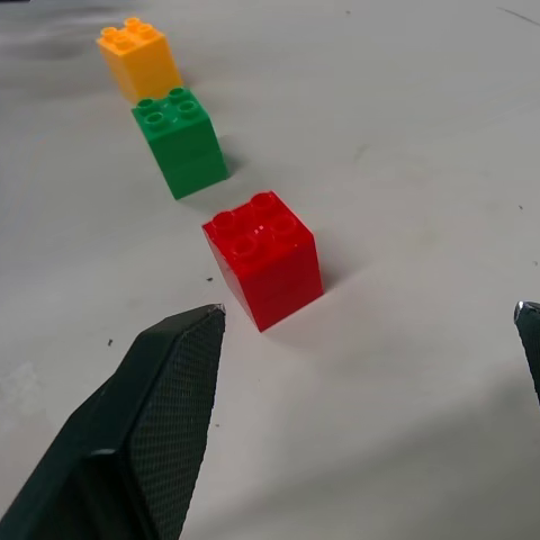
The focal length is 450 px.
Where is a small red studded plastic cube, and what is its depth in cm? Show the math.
Position in the image: (262, 246)
Edge pixels: (239, 207), (299, 308)
Span in pixels = sqrt((299 - 239)**2 + (308 - 207)**2) = 117 px
Physical span ~ 4.3 cm
Distance = focal length * physical span / span in pixels = 450 * 4.3 / 117 = 16.5 cm
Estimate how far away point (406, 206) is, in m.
0.201
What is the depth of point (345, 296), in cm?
17.4
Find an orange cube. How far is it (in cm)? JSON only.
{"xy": [135, 51], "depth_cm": 24.2}
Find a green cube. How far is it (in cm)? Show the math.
Position in the image: (174, 124)
Edge pixels: (163, 99), (206, 186)
Span in pixels = sqrt((206 - 163)**2 + (186 - 99)**2) = 97 px
Physical span ~ 4.4 cm
Distance = focal length * physical span / span in pixels = 450 * 4.4 / 97 = 20.4 cm
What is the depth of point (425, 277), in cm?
17.5
